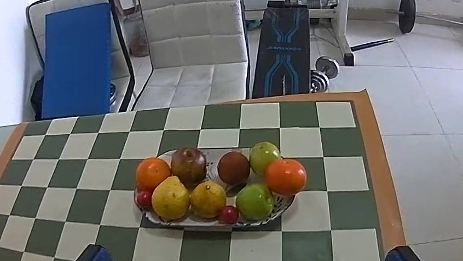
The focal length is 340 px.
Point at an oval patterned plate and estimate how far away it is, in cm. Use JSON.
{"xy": [284, 204], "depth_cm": 53.3}
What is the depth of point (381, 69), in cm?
192.2
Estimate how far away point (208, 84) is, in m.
1.261
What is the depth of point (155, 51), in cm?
130.0
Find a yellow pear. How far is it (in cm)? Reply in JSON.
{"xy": [171, 197], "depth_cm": 51.0}
